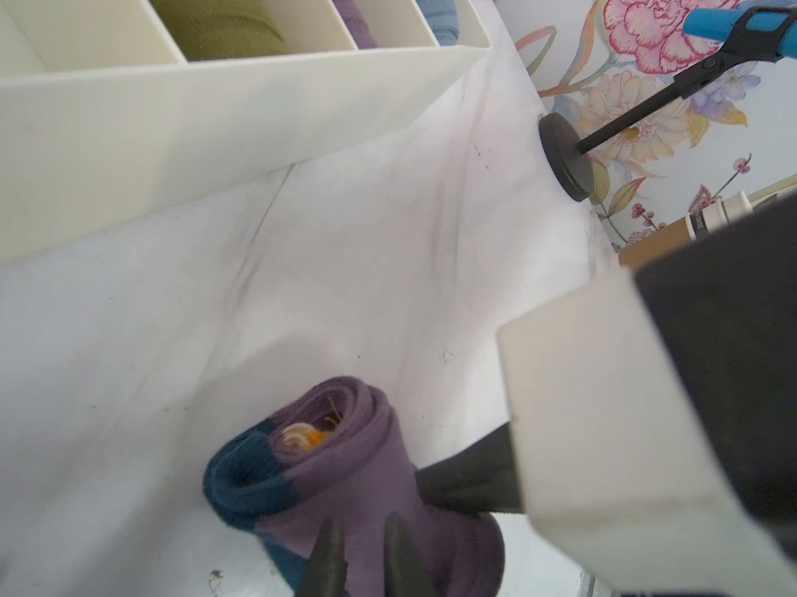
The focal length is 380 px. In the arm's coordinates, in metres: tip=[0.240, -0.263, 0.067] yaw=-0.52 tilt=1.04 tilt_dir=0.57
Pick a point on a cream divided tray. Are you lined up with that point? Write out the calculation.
Cream divided tray: pixel (124, 141)
Where the gripper would land if lowered straight down: (260, 528)
Gap right in the picture: about -0.069 m
Gap up in the picture: about 0.087 m
Picture right, in the arm's axes = (cos(yaw), sin(yaw)) = (cos(-0.52), sin(-0.52)) = (0.868, -0.497)
Picture up, in the arm's axes = (-sin(yaw), cos(yaw)) = (0.497, 0.868)
Move = gap right * picture right + gap up * picture up = -0.069 * (0.868, -0.497) + 0.087 * (0.497, 0.868) = (-0.017, 0.110) m
Target = tip + move = (0.240, -0.263) + (-0.017, 0.110) = (0.223, -0.153) m
Length of the move = sqrt((-0.017)^2 + 0.110^2) = 0.111 m
Lined up (within 0.02 m)? 0.111 >= 0.02, so no
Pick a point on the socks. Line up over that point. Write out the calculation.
Socks: pixel (344, 479)
Where the gripper would land if lowered straight down: (260, 528)
Gap right in the picture: about 0.000 m
Gap up in the picture: about 0.014 m
Picture right, in the arm's axes = (cos(yaw), sin(yaw)) = (cos(-0.52), sin(-0.52)) = (0.868, -0.497)
Picture up, in the arm's axes = (-sin(yaw), cos(yaw)) = (0.497, 0.868)
Move = gap right * picture right + gap up * picture up = 0.000 * (0.868, -0.497) + 0.014 * (0.497, 0.868) = (0.007, 0.012) m
Target = tip + move = (0.240, -0.263) + (0.007, 0.012) = (0.247, -0.251) m
Length of the move = sqrt(0.007^2 + 0.012^2) = 0.014 m
Already lined up (within 0.02 m)? 0.014 < 0.02, so yes
